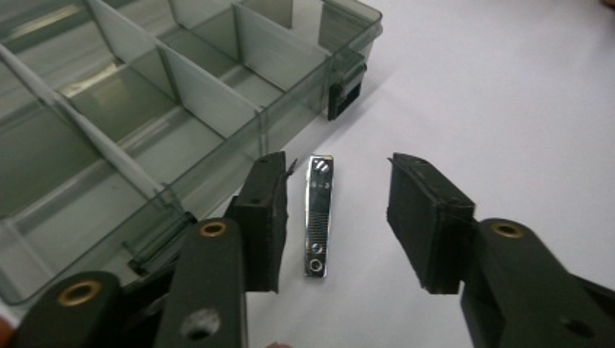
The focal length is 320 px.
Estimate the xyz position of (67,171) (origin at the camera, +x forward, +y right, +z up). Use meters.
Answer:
(0.145, -0.112, 0.001)

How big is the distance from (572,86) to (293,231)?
220 mm

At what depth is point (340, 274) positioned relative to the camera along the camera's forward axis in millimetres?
138

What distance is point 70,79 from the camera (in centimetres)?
18.4

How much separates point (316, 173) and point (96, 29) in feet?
0.514

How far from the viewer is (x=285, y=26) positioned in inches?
8.40

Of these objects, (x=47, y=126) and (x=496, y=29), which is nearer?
(x=47, y=126)

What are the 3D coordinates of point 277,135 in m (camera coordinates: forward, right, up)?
(0.152, -0.014, 0.019)

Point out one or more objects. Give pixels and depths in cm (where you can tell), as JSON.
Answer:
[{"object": "small shiny nail clipper", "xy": [318, 218], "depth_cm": 14.1}, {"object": "clear grey compartment box", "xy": [145, 109]}]

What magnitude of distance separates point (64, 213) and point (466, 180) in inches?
7.82

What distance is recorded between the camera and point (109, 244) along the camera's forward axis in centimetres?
9.8

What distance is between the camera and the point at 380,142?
0.179 m

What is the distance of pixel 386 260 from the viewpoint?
0.143 metres

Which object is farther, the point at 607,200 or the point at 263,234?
the point at 607,200

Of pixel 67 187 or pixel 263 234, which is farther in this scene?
pixel 67 187

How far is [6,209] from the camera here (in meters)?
0.135

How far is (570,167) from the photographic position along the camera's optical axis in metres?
0.180

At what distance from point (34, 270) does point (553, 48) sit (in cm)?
34.6
